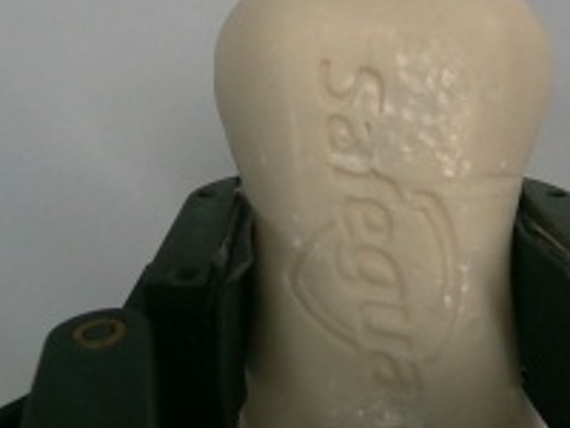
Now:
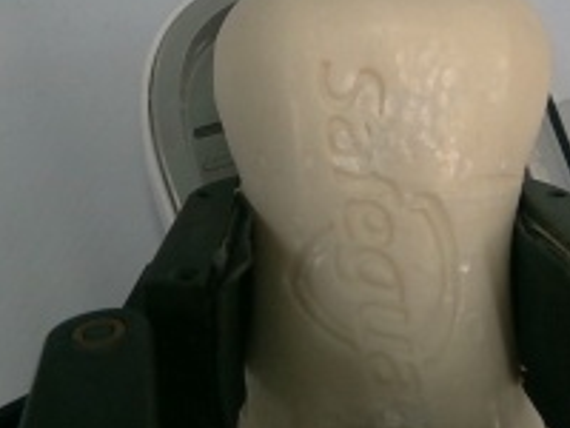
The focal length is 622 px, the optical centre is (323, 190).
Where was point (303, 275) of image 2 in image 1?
moved
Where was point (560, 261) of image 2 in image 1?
on the gripper
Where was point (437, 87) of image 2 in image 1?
moved
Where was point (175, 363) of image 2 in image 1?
on the gripper
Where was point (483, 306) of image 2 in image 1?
moved
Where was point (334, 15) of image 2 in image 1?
moved
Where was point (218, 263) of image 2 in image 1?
on the gripper
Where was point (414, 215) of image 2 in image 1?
moved
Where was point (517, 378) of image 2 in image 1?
on the gripper
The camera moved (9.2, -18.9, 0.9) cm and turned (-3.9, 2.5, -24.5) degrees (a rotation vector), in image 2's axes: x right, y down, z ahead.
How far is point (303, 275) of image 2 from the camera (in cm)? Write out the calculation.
In image 1: it moved, so can't triangulate
Depth ≈ 8.1 cm
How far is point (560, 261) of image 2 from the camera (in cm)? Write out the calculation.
In image 1: it moves with the camera, so can't triangulate
Depth ≈ 7.7 cm
